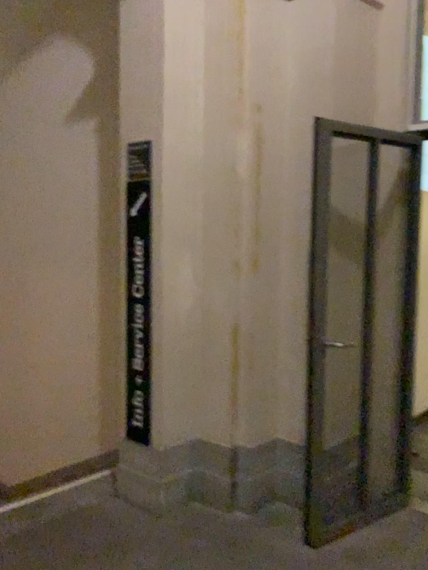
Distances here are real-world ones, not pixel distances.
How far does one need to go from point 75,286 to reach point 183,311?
133 centimetres

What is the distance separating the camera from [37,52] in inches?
175

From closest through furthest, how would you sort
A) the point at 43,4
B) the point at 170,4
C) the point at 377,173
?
the point at 170,4, the point at 377,173, the point at 43,4

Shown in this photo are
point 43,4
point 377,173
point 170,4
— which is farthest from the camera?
point 43,4

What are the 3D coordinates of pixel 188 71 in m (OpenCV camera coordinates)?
(-0.14, -1.18, 3.19)

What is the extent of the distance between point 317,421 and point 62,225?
2.49m

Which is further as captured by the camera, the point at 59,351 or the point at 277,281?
the point at 59,351

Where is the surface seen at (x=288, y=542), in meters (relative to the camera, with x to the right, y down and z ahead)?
(0.38, 1.32, 2.97)

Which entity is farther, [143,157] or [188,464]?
[188,464]

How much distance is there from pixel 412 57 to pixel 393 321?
4.99ft

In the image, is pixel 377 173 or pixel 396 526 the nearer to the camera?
pixel 396 526

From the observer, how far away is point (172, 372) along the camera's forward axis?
10.9ft

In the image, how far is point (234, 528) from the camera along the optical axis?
309 centimetres

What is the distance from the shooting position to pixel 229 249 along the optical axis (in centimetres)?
323

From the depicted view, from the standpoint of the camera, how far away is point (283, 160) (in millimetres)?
3208

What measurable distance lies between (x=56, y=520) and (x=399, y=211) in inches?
102

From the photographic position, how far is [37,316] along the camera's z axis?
4.58m

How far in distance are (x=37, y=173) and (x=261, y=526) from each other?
3.06m

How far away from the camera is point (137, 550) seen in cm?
286

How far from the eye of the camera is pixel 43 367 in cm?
459

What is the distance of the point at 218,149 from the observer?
322 cm

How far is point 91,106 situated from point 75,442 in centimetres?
251

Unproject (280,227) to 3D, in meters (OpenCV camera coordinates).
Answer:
(0.37, -0.32, 3.25)
